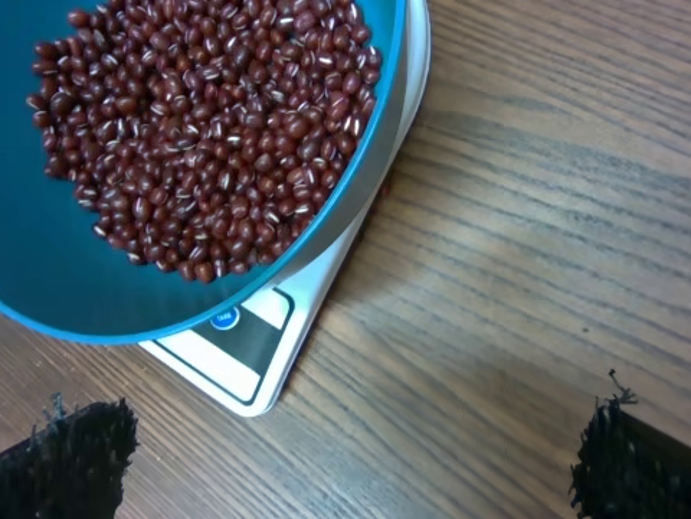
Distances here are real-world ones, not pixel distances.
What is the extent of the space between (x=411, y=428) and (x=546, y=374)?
0.061 m

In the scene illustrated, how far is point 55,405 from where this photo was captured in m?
0.263

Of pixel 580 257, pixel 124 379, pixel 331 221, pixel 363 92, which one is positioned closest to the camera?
pixel 331 221

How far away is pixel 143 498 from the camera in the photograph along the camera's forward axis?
0.242m

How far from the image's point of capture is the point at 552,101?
18.8cm

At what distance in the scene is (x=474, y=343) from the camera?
0.193 metres

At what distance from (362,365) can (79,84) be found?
0.539ft

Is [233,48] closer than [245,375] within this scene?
Yes

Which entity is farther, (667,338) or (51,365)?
(51,365)

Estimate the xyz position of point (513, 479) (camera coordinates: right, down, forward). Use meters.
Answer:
(0.068, 0.089, 0.186)

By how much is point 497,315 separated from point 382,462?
81 millimetres

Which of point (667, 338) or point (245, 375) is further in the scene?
point (245, 375)

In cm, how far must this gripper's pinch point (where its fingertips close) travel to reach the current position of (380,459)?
12.2

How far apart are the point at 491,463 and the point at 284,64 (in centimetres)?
17.8

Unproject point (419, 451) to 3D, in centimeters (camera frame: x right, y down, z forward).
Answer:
(3.2, 8.2, 19.9)

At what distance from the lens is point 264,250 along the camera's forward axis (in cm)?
17.0

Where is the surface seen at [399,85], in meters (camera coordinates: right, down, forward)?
(0.013, -0.042, 0.112)

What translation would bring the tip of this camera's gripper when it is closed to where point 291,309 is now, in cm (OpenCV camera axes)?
(-2.6, -1.4, 10.2)

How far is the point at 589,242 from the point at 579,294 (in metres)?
0.021

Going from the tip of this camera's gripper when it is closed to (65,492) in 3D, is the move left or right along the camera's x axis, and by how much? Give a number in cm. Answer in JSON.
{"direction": "left", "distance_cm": 4.9}

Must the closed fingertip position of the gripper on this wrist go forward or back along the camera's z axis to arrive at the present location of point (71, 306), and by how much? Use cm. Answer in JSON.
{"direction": "forward", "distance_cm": 5.0}

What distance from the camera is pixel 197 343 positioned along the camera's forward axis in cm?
21.6

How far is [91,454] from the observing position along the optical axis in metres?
0.082

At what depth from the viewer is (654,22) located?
177 millimetres

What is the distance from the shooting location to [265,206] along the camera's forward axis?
0.168 metres

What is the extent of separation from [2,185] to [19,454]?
0.136 metres

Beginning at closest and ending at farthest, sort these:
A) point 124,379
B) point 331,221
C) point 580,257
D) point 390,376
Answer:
1. point 331,221
2. point 580,257
3. point 390,376
4. point 124,379
